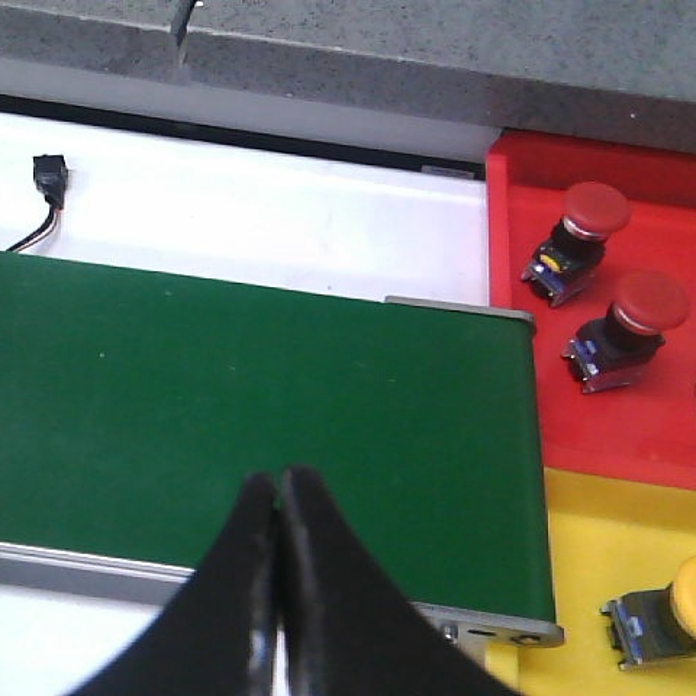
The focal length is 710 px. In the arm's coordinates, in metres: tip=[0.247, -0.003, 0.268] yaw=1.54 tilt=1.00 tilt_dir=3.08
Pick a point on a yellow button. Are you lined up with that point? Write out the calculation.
Yellow button: pixel (689, 609)
Going straight down, the gripper lands: below the image
Gap right in the image ~ 0.163 m
Gap up in the image ~ 0.036 m
Image right, in the arm's axes = (cos(yaw), sin(yaw)) = (cos(1.54), sin(1.54)) = (0.031, 1.000)
Image up, in the arm's axes = (-sin(yaw), cos(yaw)) = (-1.000, 0.031)
Move = gap right * image right + gap up * image up = 0.163 * (0.031, 1.000) + 0.036 * (-1.000, 0.031) = (-0.031, 0.164) m
Goal = tip + move = (0.247, -0.003) + (-0.031, 0.164) = (0.216, 0.161) m
Distance to move = sqrt((-0.031)**2 + 0.164**2) = 0.167 m
Lined up (within 0.02 m)? 0.167 >= 0.02, so no
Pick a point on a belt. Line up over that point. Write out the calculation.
Belt: pixel (181, 392)
Going straight down, the gripper lands: below the image
Gap right in the image ~ -0.044 m
Gap up in the image ~ 0.136 m
Image right, in the arm's axes = (cos(yaw), sin(yaw)) = (cos(1.54), sin(1.54)) = (0.031, 1.000)
Image up, in the arm's axes = (-sin(yaw), cos(yaw)) = (-1.000, 0.031)
Move = gap right * image right + gap up * image up = -0.044 * (0.031, 1.000) + 0.136 * (-1.000, 0.031) = (-0.137, -0.040) m
Goal = tip + move = (0.247, -0.003) + (-0.137, -0.040) = (0.110, -0.043) m
Distance to move = sqrt((-0.137)**2 + (-0.040)**2) = 0.143 m
Lined up before moving (within 0.02 m)? 0.143 >= 0.02, so no
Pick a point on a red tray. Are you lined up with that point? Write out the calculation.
Red tray: pixel (680, 392)
Going straight down, the gripper lands: below the image
Gap right in the image ~ 0.241 m
Gap up in the image ~ 0.178 m
Image right, in the arm's axes = (cos(yaw), sin(yaw)) = (cos(1.54), sin(1.54)) = (0.031, 1.000)
Image up, in the arm's axes = (-sin(yaw), cos(yaw)) = (-1.000, 0.031)
Move = gap right * image right + gap up * image up = 0.241 * (0.031, 1.000) + 0.178 * (-1.000, 0.031) = (-0.171, 0.247) m
Goal = tip + move = (0.247, -0.003) + (-0.171, 0.247) = (0.076, 0.244) m
Distance to move = sqrt((-0.171)**2 + 0.247**2) = 0.300 m
Lined up (within 0.02 m)? 0.300 >= 0.02, so no
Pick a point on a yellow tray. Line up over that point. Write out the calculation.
Yellow tray: pixel (628, 551)
Going straight down, the gripper lands: below the image
Gap right in the image ~ 0.181 m
Gap up in the image ~ 0.085 m
Image right, in the arm's axes = (cos(yaw), sin(yaw)) = (cos(1.54), sin(1.54)) = (0.031, 1.000)
Image up, in the arm's axes = (-sin(yaw), cos(yaw)) = (-1.000, 0.031)
Move = gap right * image right + gap up * image up = 0.181 * (0.031, 1.000) + 0.085 * (-1.000, 0.031) = (-0.079, 0.184) m
Goal = tip + move = (0.247, -0.003) + (-0.079, 0.184) = (0.168, 0.181) m
Distance to move = sqrt((-0.079)**2 + 0.184**2) = 0.200 m
Lined up before moving (within 0.02 m)? 0.200 >= 0.02, so no
